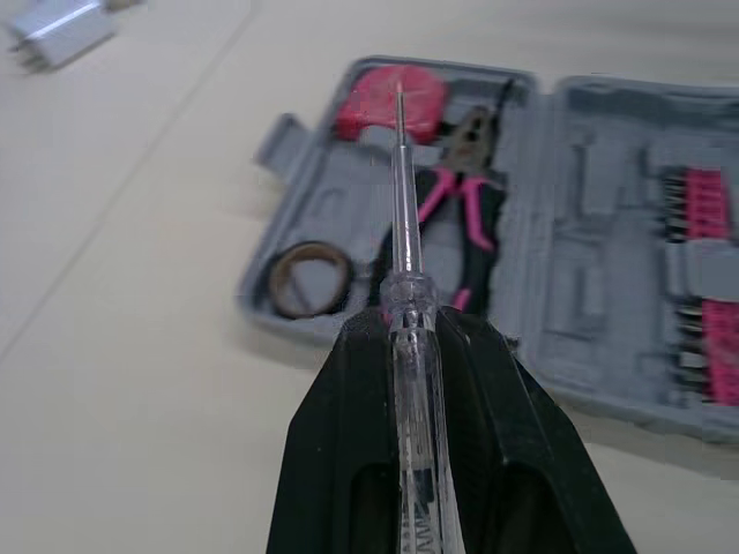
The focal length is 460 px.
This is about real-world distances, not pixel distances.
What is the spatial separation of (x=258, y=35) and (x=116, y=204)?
0.184 meters

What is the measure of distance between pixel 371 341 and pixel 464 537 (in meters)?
0.033

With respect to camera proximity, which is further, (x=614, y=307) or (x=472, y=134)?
(x=472, y=134)

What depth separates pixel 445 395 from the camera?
3.18 inches

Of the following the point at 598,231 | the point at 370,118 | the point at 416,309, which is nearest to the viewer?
the point at 416,309

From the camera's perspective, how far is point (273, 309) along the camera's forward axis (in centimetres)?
20.4

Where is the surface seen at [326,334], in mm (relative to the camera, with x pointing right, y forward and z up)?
(-19, 191, -23)

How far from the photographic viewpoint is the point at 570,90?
26.0cm

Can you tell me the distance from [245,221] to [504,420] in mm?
219

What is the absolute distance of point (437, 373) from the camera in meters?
0.085

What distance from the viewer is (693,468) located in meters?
0.169

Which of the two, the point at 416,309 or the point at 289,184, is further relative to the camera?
the point at 289,184

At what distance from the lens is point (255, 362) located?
20.7cm

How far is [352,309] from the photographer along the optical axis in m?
0.206

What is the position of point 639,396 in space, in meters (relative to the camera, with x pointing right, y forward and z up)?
(0.105, 0.177, -0.046)

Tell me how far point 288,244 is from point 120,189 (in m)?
0.132

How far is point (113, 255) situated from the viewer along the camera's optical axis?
0.827 ft

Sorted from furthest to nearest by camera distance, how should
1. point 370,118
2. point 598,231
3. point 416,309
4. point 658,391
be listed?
point 370,118, point 598,231, point 658,391, point 416,309

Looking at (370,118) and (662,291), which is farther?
(370,118)

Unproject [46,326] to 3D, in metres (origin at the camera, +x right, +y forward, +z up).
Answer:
(-0.167, 0.233, -0.025)

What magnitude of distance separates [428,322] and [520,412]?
34 millimetres

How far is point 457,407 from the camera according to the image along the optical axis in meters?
0.072

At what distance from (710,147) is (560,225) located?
9.3cm
